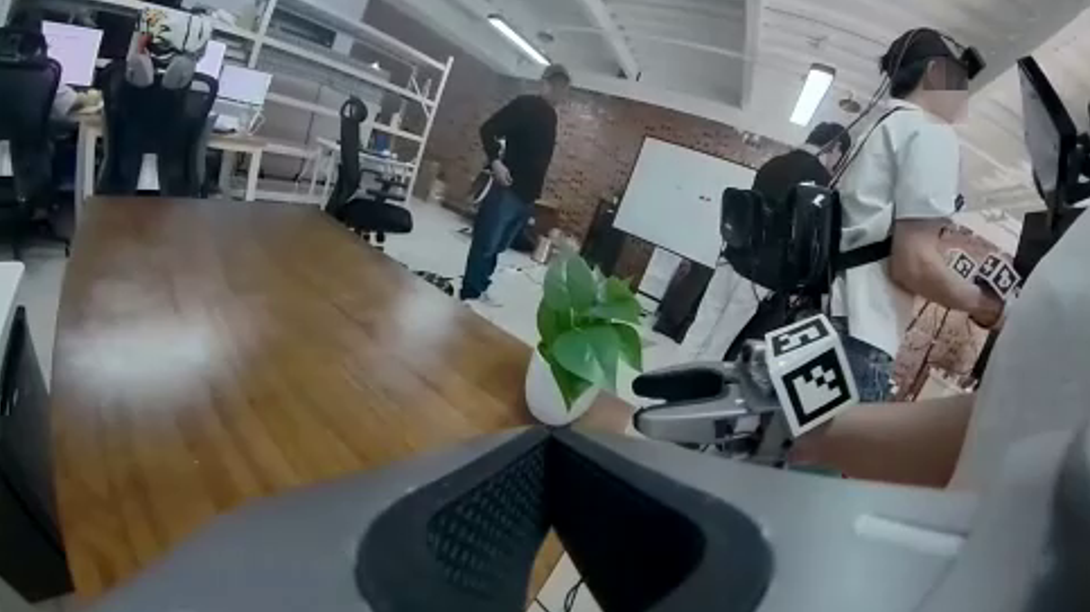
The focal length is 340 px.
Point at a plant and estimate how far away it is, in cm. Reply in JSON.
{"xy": [587, 317], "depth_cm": 35.6}
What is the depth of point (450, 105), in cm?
512.9
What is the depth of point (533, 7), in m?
3.418
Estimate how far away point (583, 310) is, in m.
0.361
